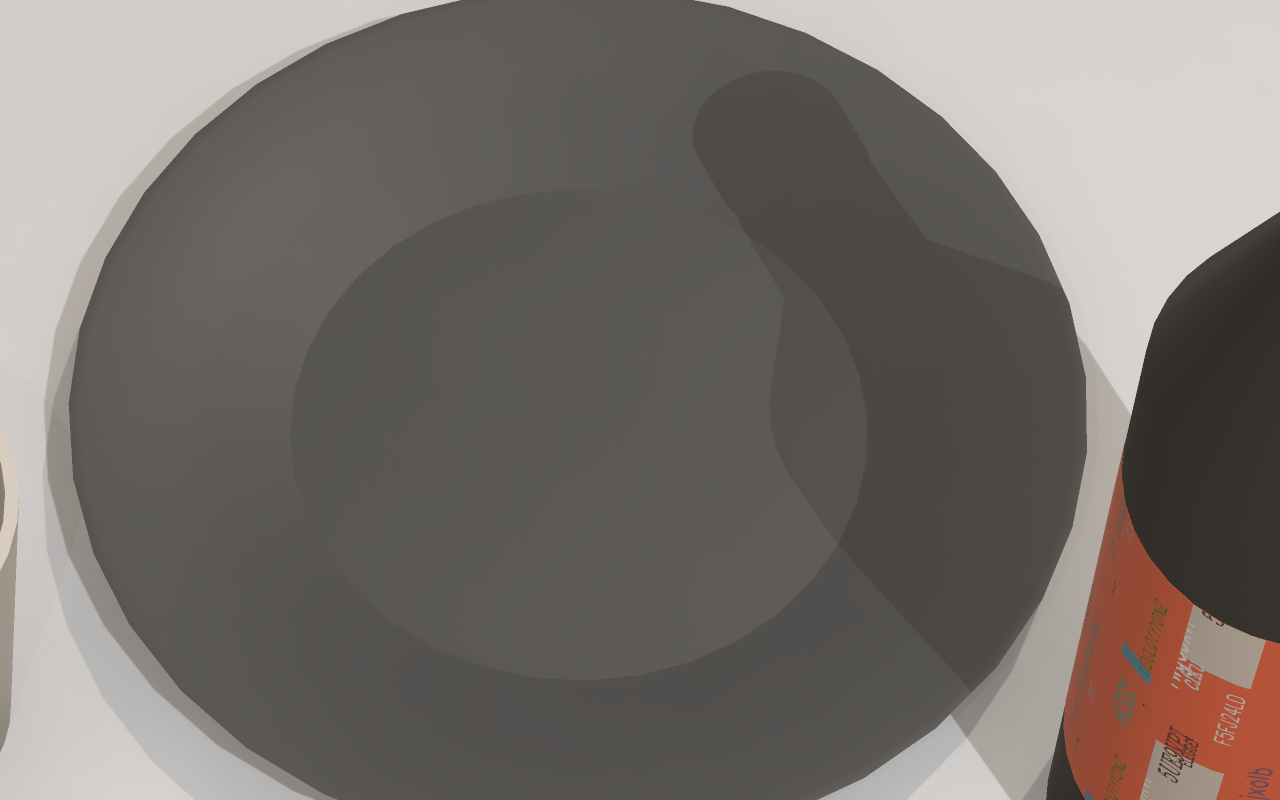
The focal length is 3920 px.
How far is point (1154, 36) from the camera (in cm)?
103.4
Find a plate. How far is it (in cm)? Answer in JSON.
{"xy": [578, 410], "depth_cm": 96.5}
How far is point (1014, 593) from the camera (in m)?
0.922
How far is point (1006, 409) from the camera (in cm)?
95.4
